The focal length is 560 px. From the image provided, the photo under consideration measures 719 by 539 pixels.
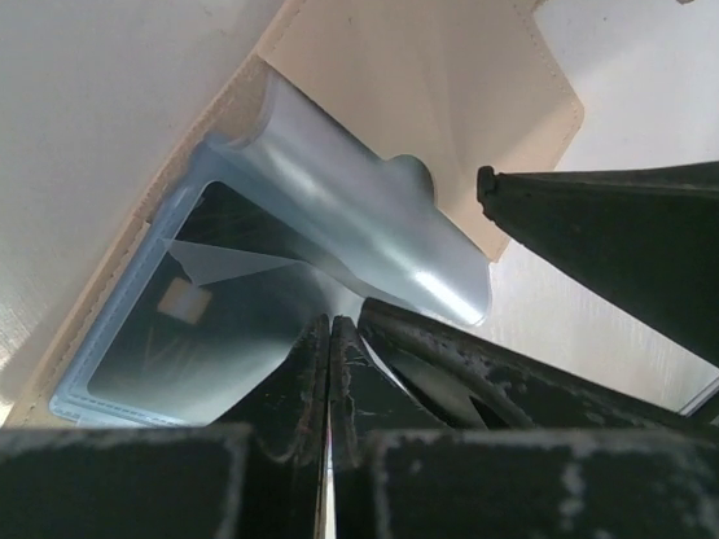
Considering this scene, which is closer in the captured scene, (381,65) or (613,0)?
(381,65)

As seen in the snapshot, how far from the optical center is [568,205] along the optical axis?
0.426 ft

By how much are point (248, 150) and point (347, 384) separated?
0.054 meters

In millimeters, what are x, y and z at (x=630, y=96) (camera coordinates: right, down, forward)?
(95, -61, 199)

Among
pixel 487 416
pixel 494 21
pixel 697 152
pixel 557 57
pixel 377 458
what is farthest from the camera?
pixel 697 152

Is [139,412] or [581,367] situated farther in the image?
[581,367]

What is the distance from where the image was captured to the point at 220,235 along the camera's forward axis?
0.125 meters

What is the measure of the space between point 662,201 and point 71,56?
0.118 m

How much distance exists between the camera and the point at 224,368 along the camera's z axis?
0.460 feet

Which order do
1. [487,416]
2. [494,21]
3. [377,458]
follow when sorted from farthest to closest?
[494,21], [487,416], [377,458]

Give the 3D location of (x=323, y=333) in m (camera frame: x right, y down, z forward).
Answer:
(-0.009, 0.015, 0.130)

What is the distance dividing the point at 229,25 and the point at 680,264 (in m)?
0.108

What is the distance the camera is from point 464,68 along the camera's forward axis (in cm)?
15.0

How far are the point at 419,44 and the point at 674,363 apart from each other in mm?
271

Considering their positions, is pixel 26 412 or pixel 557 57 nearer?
pixel 26 412

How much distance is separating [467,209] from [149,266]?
0.091m

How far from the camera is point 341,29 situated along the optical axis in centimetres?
12.7

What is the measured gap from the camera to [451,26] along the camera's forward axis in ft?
0.468

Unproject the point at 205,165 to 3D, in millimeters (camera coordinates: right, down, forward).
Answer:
(-34, -23, 119)

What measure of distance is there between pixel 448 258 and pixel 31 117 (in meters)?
0.103

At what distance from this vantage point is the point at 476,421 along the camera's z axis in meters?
0.107

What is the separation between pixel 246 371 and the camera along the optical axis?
144 mm

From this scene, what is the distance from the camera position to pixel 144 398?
130 millimetres
